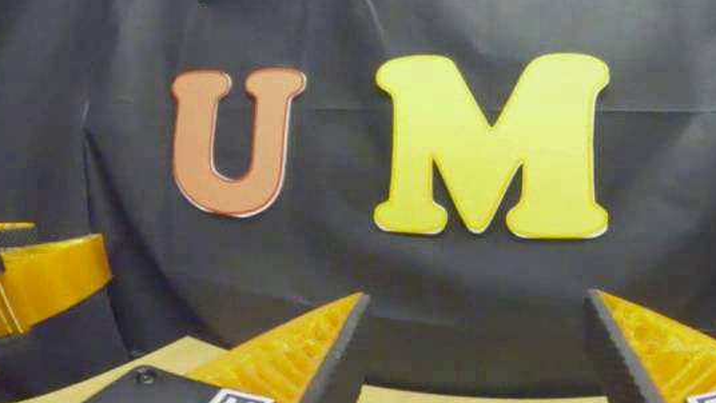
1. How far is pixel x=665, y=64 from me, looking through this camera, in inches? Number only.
18.7
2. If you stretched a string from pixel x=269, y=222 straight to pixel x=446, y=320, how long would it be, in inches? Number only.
13.8
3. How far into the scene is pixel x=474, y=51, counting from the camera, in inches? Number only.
23.2
